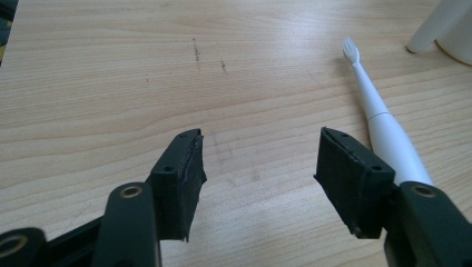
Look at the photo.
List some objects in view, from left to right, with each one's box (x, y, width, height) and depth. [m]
1. white electric toothbrush: [344, 38, 89, 148]; 0.162 m
2. white plastic object: [353, 61, 37, 59]; 0.184 m
3. white plastic object: [368, 113, 65, 73]; 0.162 m
4. white plastic object: [407, 0, 65, 65]; 0.212 m

